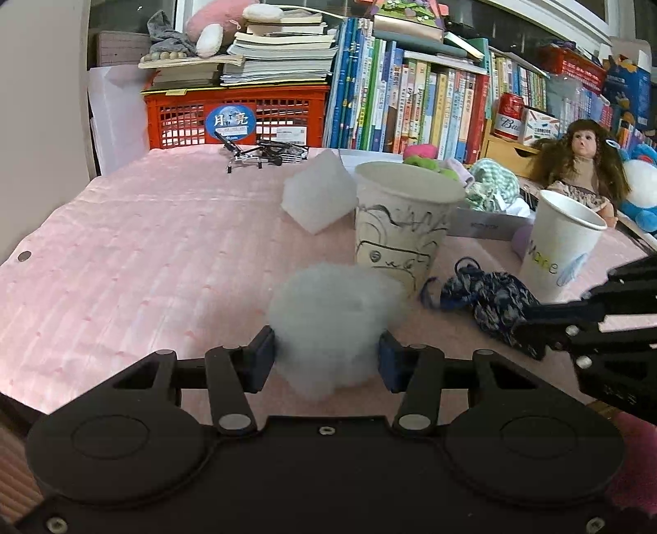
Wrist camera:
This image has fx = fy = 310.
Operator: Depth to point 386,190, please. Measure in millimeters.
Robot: 169 mm
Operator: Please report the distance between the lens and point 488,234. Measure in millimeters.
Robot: 316 mm
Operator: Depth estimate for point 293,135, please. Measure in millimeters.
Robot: 563 mm
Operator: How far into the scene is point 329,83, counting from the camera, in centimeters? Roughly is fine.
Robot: 53 cm
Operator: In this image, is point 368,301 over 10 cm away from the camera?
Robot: yes
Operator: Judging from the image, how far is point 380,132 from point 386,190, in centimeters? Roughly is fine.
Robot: 51 cm
